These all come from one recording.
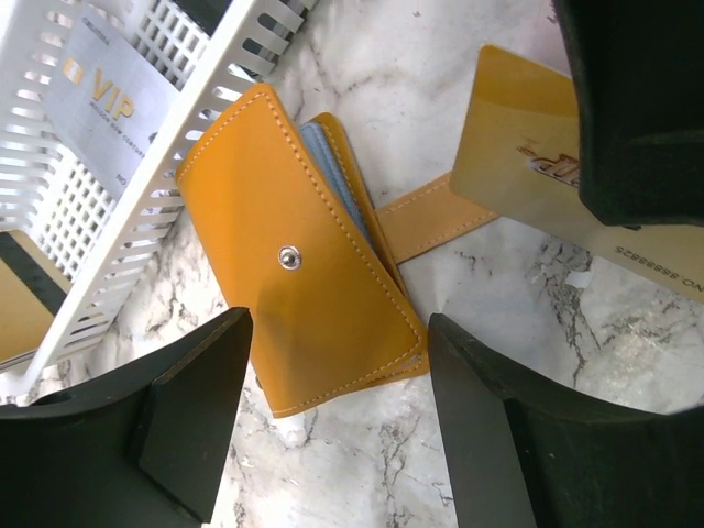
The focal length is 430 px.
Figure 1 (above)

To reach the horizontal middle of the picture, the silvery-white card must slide right.
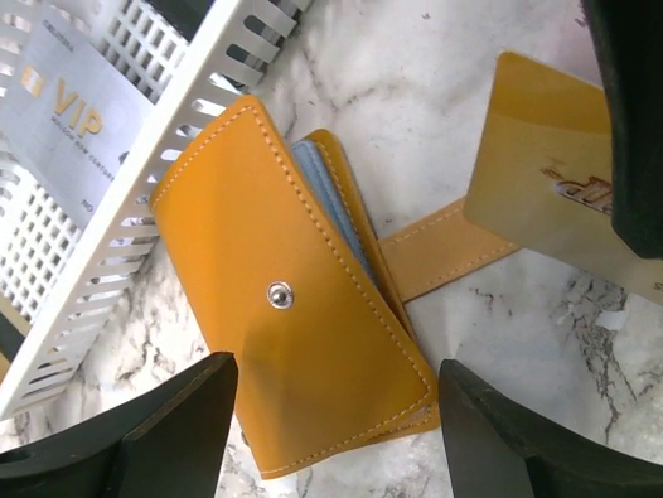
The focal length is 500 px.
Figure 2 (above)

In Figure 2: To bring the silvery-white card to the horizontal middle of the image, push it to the right.
